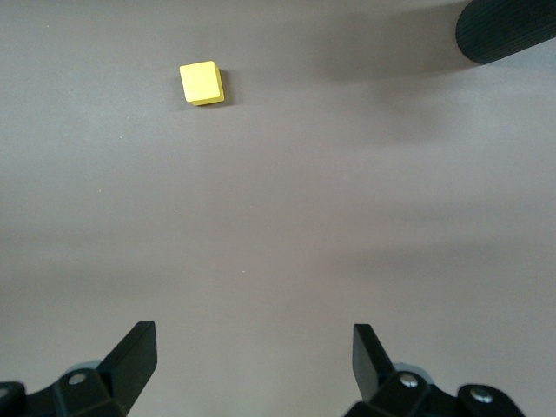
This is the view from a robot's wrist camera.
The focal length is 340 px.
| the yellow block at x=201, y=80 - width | 5cm |
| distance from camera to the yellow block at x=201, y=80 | 47cm |
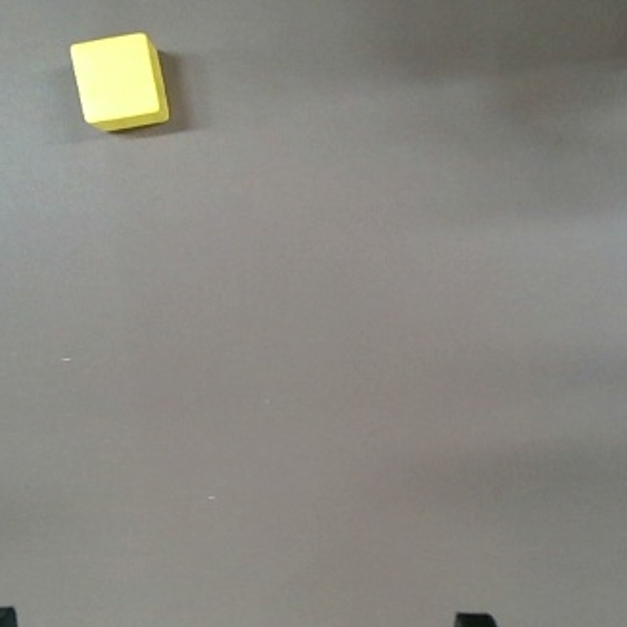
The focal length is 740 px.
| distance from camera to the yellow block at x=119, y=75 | 47cm |
